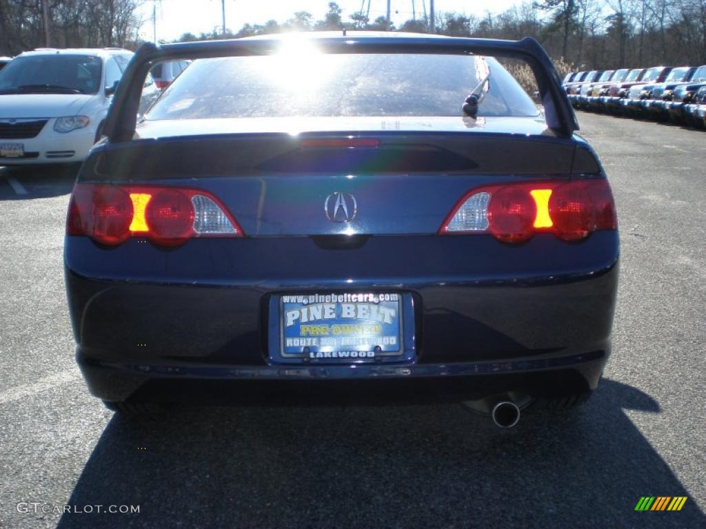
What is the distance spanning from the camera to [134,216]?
266cm

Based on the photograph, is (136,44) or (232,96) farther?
(136,44)

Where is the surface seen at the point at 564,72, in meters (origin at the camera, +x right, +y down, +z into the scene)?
(12.00, -10.90, 49.19)

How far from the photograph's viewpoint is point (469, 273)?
101 inches

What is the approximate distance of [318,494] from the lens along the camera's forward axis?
276cm

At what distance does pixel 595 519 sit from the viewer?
2602 mm

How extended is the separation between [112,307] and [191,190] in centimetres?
44

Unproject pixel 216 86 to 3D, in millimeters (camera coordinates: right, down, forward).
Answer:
(-567, -742, 3605)

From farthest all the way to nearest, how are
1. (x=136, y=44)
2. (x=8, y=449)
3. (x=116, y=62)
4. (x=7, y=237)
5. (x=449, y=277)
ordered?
(x=136, y=44) > (x=116, y=62) > (x=7, y=237) > (x=8, y=449) > (x=449, y=277)

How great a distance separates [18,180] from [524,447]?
9.38 m

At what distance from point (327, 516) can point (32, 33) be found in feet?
144

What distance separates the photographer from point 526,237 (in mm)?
2625

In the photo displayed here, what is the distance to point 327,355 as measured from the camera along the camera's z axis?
8.46 ft

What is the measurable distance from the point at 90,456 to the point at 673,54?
189 feet

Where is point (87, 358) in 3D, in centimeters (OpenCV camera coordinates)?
(-85, 30, 278)

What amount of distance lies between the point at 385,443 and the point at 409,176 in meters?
1.08

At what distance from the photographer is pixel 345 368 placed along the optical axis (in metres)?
2.58

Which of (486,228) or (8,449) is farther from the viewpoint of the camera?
(8,449)

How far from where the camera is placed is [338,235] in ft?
8.34

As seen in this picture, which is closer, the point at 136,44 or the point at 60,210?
the point at 60,210

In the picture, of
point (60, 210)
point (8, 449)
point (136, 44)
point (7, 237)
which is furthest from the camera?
point (136, 44)

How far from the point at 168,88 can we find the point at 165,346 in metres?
1.56

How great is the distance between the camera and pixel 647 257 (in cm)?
641
